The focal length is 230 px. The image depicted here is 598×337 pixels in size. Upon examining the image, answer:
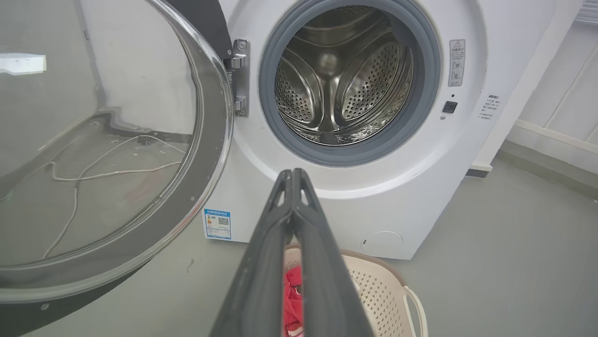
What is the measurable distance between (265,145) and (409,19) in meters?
0.354

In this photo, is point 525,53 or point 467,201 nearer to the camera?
point 525,53

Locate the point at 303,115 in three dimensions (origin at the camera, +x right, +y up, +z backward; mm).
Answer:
(25, 172, -853)

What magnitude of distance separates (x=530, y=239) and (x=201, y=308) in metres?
1.170

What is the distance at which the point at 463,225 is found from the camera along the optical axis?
0.875 meters

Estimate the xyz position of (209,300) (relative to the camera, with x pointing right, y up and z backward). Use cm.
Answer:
(-20.9, -33.2, -54.0)

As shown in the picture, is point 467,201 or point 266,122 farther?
point 467,201

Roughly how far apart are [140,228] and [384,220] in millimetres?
523

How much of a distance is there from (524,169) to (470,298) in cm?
121.6

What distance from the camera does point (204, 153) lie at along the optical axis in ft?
1.102

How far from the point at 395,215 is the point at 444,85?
319 millimetres

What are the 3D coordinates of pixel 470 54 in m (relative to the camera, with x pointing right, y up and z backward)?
(0.310, 0.190, -0.396)

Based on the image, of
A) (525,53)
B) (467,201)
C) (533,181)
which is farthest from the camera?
(533,181)

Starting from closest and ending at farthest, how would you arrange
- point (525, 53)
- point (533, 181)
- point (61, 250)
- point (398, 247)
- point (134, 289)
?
point (61, 250)
point (525, 53)
point (134, 289)
point (398, 247)
point (533, 181)

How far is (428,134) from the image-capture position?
0.480 meters

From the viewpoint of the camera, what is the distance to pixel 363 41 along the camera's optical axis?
28.46 inches

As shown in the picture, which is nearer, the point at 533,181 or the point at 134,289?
the point at 134,289

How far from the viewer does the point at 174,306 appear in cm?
52.2

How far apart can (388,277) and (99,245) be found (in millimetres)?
523

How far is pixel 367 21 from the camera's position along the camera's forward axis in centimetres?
67.7

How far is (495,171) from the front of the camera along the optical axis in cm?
128.9

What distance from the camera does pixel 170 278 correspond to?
577 mm

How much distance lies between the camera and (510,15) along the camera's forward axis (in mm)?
346
